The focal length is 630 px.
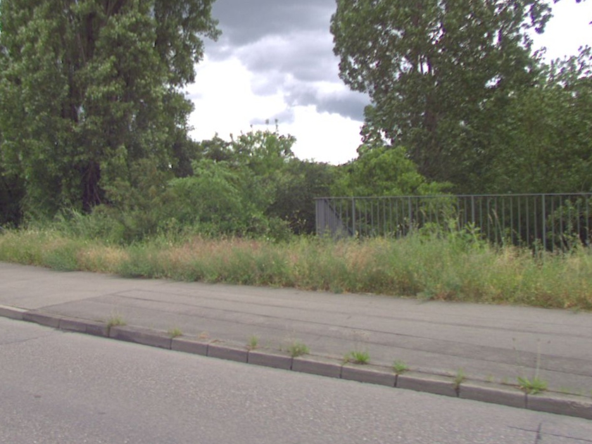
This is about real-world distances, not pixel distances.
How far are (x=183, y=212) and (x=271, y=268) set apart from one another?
14.1ft

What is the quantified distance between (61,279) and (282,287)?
431cm

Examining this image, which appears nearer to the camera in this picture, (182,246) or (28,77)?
(182,246)

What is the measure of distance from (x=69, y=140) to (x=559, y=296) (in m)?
12.8

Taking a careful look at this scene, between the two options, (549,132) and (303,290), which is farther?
(549,132)

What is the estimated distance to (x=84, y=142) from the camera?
17.1 m

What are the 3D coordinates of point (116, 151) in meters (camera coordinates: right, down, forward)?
(-4.88, -1.86, 16.67)

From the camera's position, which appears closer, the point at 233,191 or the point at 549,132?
the point at 233,191

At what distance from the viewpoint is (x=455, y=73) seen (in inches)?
1208

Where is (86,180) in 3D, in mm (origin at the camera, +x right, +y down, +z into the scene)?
(-6117, -1167, 17769)

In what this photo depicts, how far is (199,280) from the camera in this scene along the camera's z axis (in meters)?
10.7

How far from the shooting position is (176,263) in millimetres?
11467

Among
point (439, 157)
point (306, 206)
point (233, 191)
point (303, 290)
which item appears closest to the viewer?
point (303, 290)

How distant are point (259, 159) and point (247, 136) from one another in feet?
5.42

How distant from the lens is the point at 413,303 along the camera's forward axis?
8.80 m

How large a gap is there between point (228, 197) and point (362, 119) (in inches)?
1060

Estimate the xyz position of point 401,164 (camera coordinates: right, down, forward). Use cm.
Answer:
(352, -194, 2260)

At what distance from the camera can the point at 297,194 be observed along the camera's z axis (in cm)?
2006

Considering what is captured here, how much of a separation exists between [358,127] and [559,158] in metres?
11.2

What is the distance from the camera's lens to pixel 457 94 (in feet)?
103

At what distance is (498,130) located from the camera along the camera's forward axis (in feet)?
115

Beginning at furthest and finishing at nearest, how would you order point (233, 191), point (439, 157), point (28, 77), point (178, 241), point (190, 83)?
point (439, 157)
point (190, 83)
point (28, 77)
point (233, 191)
point (178, 241)

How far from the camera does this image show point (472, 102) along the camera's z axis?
3172 cm
